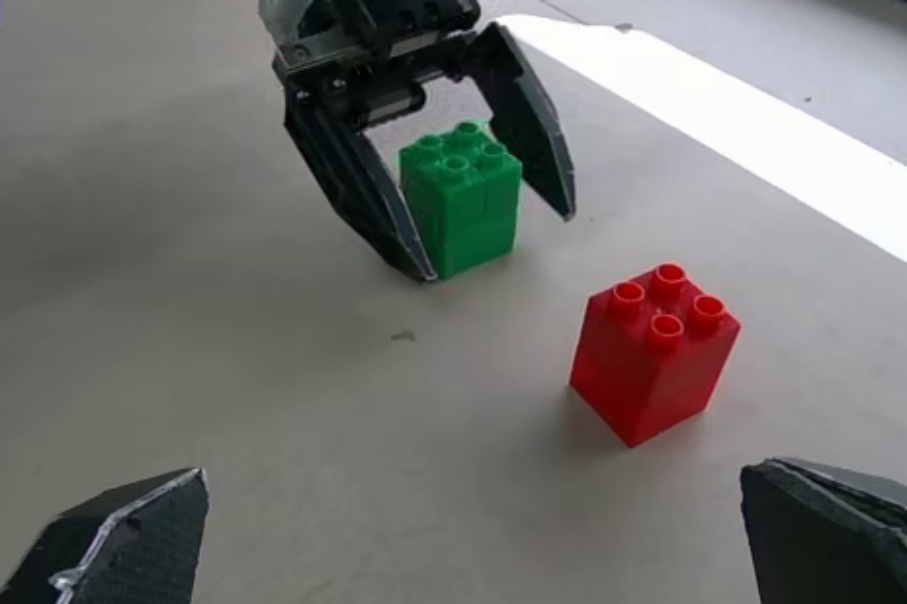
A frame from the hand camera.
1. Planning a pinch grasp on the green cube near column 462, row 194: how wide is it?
~1.5 inches.
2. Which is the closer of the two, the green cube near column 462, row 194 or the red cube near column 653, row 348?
The red cube.
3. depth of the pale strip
~12.6 inches.
